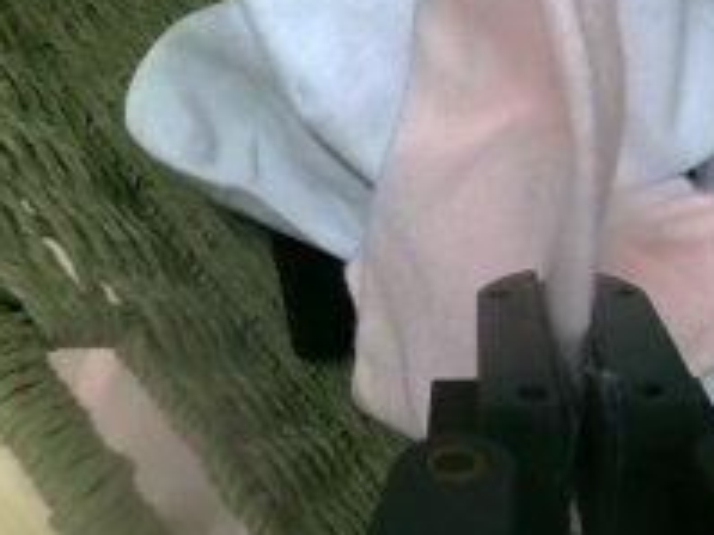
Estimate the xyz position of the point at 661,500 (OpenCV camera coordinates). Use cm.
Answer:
(3.1, 2.4, 7.4)

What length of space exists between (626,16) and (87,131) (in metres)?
0.165

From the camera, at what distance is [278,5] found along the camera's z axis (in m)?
0.191

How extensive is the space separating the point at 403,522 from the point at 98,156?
8.11 inches

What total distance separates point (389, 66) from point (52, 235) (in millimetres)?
86

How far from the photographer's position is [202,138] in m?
0.221

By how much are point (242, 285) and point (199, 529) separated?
7.8cm

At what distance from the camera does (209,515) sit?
251 mm

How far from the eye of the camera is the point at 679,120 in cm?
17.2

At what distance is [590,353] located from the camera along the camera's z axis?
0.088m

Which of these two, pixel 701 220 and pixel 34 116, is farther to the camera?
pixel 34 116

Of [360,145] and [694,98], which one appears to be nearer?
[694,98]

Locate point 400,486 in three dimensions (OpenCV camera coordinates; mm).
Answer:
(4, 19, 68)

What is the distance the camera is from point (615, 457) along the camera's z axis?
0.075 metres

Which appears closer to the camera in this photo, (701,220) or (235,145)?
(701,220)

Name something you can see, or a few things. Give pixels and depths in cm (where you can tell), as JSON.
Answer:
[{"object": "white sock", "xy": [321, 23], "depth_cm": 19.2}, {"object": "pink sock", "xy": [489, 131]}]

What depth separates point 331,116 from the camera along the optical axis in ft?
0.635

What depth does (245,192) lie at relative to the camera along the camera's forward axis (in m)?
0.209
